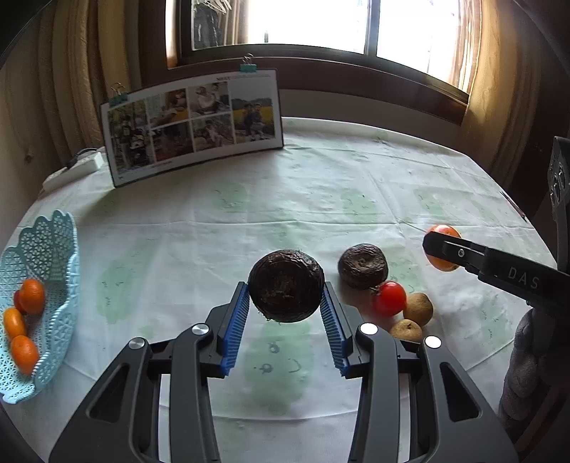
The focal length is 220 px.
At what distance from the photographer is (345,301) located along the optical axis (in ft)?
0.527

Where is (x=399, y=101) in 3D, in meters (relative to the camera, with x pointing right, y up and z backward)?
(0.422, 0.480, -0.609)

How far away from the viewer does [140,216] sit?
0.732 ft

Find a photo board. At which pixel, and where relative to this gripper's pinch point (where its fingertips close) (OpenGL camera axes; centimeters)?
[192, 125], offset (-13.7, 19.9, -15.2)

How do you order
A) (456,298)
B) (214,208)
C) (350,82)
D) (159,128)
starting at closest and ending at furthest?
(456,298) → (214,208) → (159,128) → (350,82)

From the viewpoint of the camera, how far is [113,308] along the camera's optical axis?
13.9 cm

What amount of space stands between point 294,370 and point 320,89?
0.748 metres

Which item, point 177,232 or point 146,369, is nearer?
point 146,369

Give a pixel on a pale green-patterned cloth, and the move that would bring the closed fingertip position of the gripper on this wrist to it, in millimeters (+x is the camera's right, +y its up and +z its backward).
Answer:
(320, 192), offset (46, 84, -131)

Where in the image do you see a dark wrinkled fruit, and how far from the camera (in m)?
(285,290), 0.104 m

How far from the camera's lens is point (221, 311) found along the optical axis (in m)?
0.089

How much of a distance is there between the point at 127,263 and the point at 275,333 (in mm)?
156

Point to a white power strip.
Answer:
(73, 171)

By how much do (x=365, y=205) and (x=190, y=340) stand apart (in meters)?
0.235

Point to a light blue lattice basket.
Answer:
(62, 249)

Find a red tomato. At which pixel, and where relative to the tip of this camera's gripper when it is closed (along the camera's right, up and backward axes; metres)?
(389,298), offset (0.076, -0.012, -0.008)

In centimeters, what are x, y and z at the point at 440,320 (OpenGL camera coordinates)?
(13.6, -7.5, -14.2)

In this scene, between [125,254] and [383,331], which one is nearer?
[383,331]

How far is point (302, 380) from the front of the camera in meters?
0.117

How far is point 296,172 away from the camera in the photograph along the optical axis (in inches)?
11.51

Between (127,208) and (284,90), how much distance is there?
59.4cm

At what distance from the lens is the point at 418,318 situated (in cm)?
12.9

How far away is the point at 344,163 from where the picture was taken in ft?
1.052
